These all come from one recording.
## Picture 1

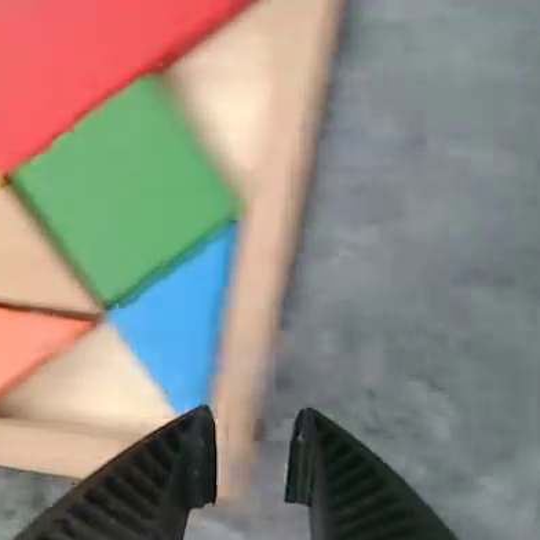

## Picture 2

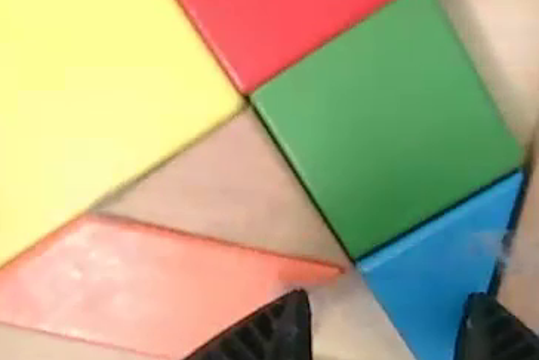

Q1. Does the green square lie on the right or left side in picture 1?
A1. left

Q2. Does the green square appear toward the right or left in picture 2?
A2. right

